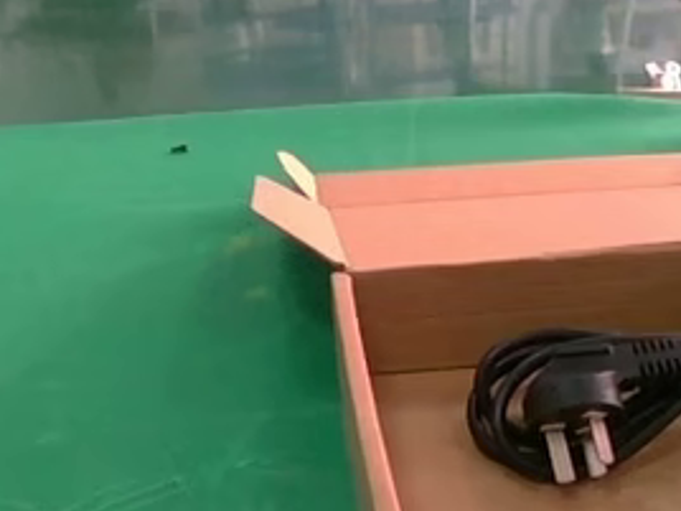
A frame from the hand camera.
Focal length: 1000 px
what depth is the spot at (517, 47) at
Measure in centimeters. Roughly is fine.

298

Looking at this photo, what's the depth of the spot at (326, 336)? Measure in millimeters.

478

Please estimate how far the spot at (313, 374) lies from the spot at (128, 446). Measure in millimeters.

89

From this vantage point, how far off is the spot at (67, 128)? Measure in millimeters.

747

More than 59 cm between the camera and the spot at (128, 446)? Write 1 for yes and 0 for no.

0

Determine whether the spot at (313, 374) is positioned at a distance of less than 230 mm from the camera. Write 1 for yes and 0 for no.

0

